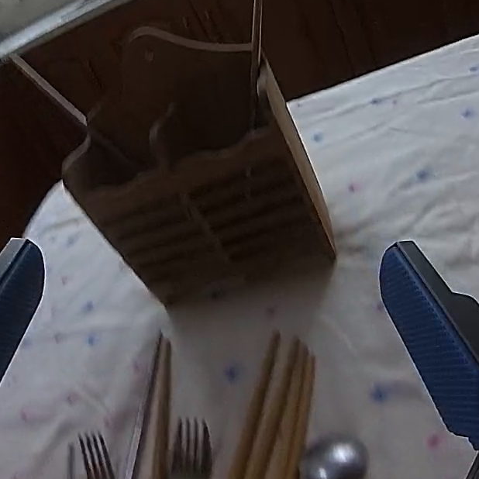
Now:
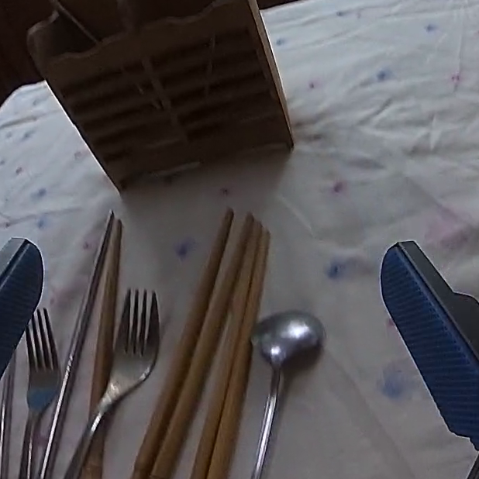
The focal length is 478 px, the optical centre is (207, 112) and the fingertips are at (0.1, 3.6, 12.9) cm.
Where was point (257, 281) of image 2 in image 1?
[304, 406]
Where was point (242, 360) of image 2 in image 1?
out of view
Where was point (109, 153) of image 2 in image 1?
[154, 275]
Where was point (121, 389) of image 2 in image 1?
out of view
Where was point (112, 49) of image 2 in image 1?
[148, 186]
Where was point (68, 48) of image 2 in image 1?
[104, 179]
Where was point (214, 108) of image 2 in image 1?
[255, 232]
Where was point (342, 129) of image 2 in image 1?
[384, 240]
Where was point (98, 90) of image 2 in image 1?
[138, 221]
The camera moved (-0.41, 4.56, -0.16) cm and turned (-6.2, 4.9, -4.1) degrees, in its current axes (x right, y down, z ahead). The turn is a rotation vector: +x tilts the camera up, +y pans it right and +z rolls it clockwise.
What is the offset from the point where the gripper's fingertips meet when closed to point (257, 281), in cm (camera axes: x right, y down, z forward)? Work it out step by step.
Same point in image 1: (304, 406)
Lens distortion: too large to triangulate
Estimated depth ≈ 22.9 cm
Right of the camera ≈ 2.5 cm
Down from the camera ≈ 8.5 cm
Offset = (right, down, depth) - fingertips = (2.5, 8.5, 22.9) - (0.1, 3.6, 12.9) = (2.4, 4.9, 10.0) cm
If I closed now, would that point be between the fingertips? no
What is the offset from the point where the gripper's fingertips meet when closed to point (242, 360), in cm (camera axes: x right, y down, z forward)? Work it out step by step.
Same point in image 1: out of view, so can't triangulate
Estimated depth ≈ 19.3 cm
Right of the camera ≈ 1.5 cm
Down from the camera ≈ 11.1 cm
Offset = (right, down, depth) - fingertips = (1.5, 11.1, 19.3) - (0.1, 3.6, 12.9) = (1.4, 7.5, 6.4) cm
If I closed now, would that point be between the fingertips? no
